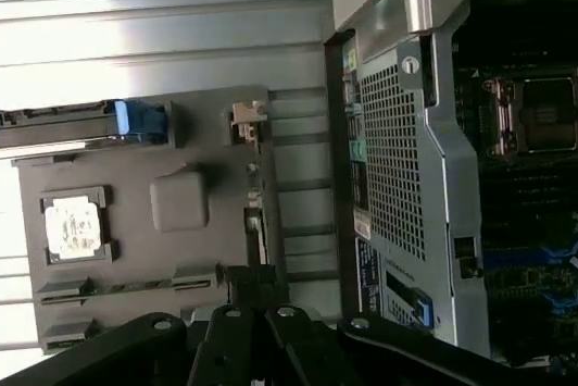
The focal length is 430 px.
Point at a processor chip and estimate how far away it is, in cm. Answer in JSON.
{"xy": [72, 220], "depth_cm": 34.7}
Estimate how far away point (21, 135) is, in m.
0.21
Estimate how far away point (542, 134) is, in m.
0.35
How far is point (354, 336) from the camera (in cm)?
9.7
